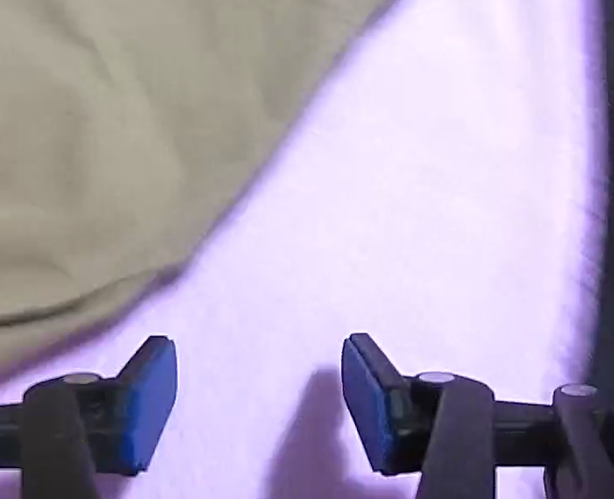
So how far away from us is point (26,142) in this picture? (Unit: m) ~0.171 m.
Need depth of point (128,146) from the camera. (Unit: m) ~0.174 m.
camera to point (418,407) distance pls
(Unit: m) ~0.099 m.
